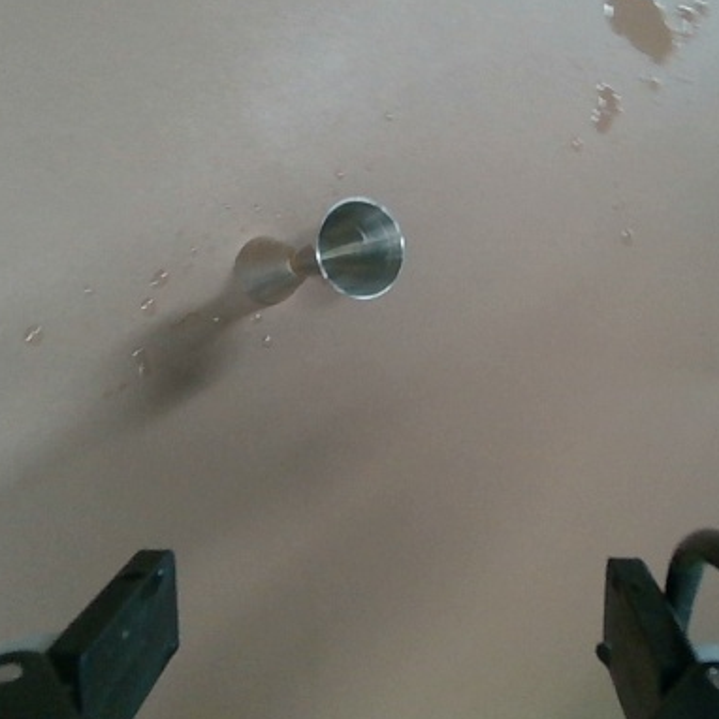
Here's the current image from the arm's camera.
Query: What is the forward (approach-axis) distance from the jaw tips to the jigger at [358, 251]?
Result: 7.9 in.
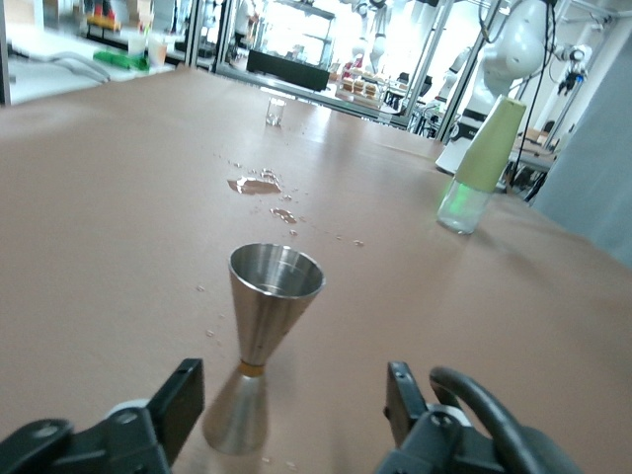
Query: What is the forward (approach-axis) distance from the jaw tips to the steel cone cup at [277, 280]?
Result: 1.6 in.
